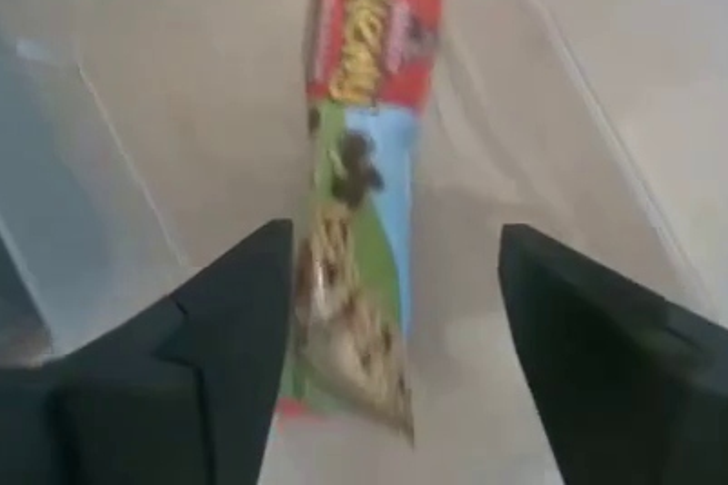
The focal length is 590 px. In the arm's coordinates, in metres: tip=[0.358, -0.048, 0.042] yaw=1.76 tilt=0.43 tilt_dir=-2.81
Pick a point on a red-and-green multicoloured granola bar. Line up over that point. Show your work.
Red-and-green multicoloured granola bar: at (364, 158)
Going straight down, the gripper lands at: (393, 249)
Offset right in the image ≈ -0.006 m
Offset up in the image ≈ 0.020 m
Image right, in the arm's axes = (cos(yaw), sin(yaw)) = (cos(1.76), sin(1.76)) = (-0.188, 0.982)
Image up, in the arm's axes = (-sin(yaw), cos(yaw)) = (-0.982, -0.188)
Move = offset right × image right + offset up × image up = -0.006 × (-0.188, 0.982) + 0.020 × (-0.982, -0.188) = (-0.019, -0.010) m
New position = tip + move = (0.358, -0.048) + (-0.019, -0.010) = (0.339, -0.058) m
Length of the move = √((-0.019)² + (-0.010)²) = 0.021 m
Lined up already (within 0.02 m)? 0.021 ≥ 0.02, so no
